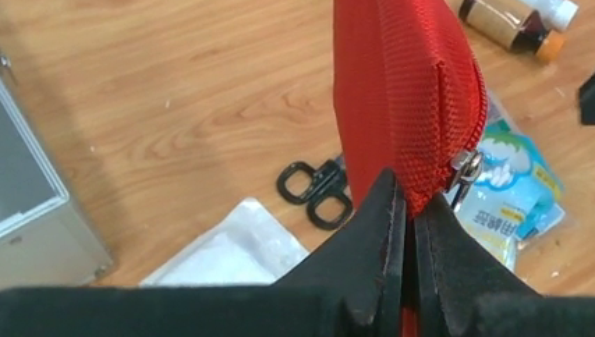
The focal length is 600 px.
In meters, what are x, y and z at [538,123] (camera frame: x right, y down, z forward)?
(0.214, -0.040, 0.508)

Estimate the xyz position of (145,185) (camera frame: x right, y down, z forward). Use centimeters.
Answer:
(-10.9, 1.1, 47.7)

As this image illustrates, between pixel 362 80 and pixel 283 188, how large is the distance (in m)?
0.32

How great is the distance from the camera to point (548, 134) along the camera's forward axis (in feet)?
1.65

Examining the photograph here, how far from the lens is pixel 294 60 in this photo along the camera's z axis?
532 mm

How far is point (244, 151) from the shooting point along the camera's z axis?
0.49m

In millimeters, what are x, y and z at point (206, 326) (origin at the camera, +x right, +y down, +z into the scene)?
(-5, 9, 36)

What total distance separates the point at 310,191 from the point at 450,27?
355 mm

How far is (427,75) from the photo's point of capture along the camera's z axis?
112 millimetres

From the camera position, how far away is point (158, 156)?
48.8 cm

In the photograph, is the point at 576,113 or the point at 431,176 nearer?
the point at 431,176

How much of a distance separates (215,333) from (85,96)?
19.89 inches

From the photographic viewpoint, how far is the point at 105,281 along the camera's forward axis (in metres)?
0.45

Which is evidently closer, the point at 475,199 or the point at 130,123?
the point at 475,199

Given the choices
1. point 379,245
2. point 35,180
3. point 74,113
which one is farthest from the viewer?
point 74,113

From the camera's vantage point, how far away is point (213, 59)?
0.53 m

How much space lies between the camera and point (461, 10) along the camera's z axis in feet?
1.75

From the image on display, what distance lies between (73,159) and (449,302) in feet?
1.48

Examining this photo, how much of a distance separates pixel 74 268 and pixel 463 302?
375mm

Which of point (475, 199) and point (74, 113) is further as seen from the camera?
point (74, 113)

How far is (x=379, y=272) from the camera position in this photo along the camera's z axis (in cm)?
8.7

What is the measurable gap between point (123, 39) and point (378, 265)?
490mm

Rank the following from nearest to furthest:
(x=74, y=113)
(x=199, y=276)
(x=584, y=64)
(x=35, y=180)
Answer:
(x=199, y=276)
(x=35, y=180)
(x=74, y=113)
(x=584, y=64)
